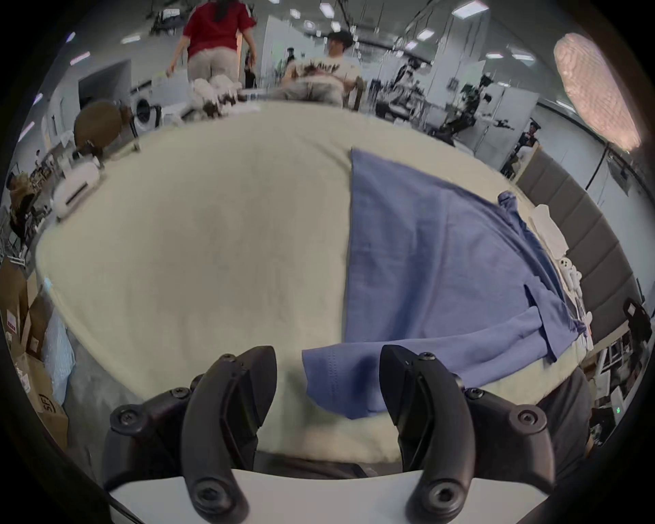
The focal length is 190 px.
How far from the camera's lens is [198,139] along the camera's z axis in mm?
353

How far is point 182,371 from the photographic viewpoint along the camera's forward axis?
107 millimetres

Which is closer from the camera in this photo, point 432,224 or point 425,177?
point 432,224

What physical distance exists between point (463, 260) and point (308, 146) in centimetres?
35.7

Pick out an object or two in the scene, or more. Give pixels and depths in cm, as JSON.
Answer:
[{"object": "shirt", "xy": [442, 265], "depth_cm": 21.1}]

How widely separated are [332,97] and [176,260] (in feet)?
3.64

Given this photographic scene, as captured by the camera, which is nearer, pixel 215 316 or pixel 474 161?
pixel 215 316

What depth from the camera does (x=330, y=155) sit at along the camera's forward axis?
34.1cm

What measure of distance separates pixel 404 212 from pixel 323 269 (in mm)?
157

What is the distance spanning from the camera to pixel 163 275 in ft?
0.48

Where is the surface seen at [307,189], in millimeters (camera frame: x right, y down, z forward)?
(-29, -101, 255)

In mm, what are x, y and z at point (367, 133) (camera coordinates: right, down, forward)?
(122, -391, 497)

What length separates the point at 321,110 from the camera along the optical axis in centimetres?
66.3

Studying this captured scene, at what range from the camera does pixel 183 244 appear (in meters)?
0.17

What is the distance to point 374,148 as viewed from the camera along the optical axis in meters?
0.41

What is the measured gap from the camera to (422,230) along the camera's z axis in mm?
243

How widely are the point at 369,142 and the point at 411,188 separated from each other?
0.24m

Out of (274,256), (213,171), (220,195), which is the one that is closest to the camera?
(274,256)
